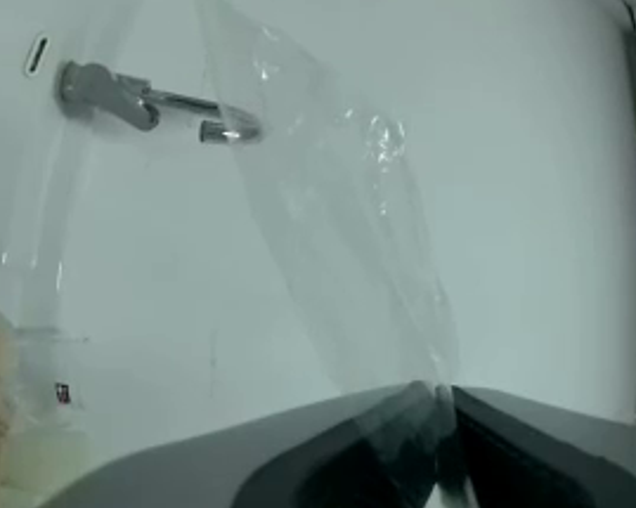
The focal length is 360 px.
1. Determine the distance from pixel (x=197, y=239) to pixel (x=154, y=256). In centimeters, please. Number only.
6.1
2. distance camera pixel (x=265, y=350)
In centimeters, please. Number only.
55.2
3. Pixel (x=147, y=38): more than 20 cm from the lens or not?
Yes.
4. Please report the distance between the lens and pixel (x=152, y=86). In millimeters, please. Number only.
486
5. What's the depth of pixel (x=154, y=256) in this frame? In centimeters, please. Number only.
49.6
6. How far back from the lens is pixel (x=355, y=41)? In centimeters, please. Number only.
61.4
